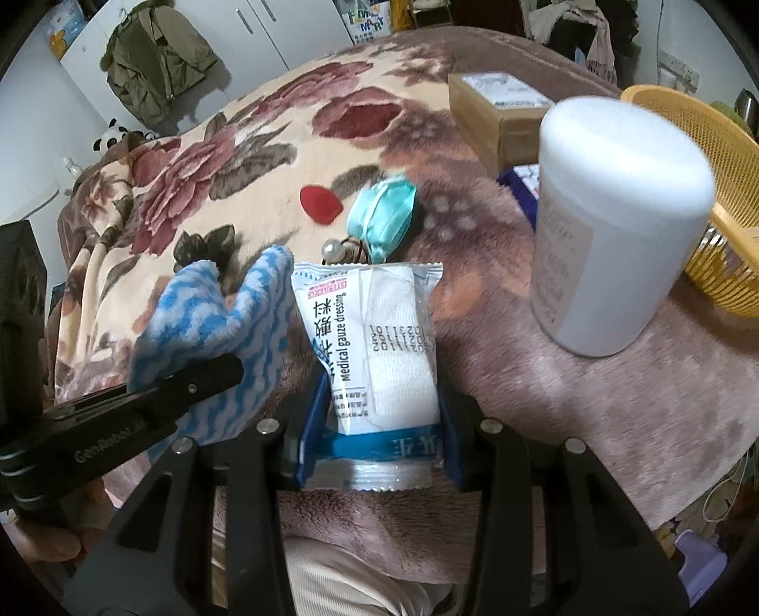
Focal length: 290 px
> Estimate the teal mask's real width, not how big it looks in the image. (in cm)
4.9 centimetres
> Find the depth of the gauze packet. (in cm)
9.7 centimetres
